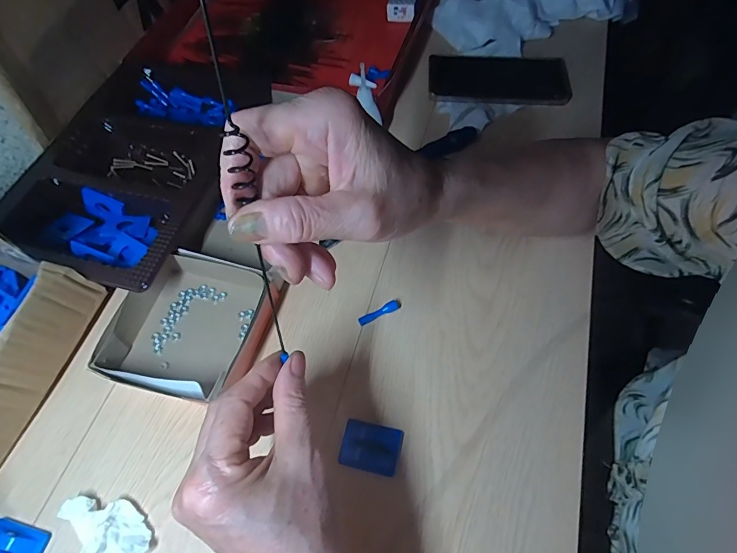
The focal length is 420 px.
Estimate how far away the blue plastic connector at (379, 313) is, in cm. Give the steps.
Opposite edges: (359, 324), (400, 301)
Physical size across the line of sight: about 4.3 cm
Apparent size = sqrt((400 - 359)^2 + (324 - 301)^2) = 47 px
Depth = focal length * physical size / apparent size = 420 * 4.3 / 47 = 38.4 cm
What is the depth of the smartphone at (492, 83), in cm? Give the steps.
Opposite edges: (428, 79), (570, 81)
Physical size across the line of sight: about 17.7 cm
Apparent size = sqrt((570 - 428)^2 + (81 - 79)^2) = 142 px
Depth = focal length * physical size / apparent size = 420 * 17.7 / 142 = 52.4 cm
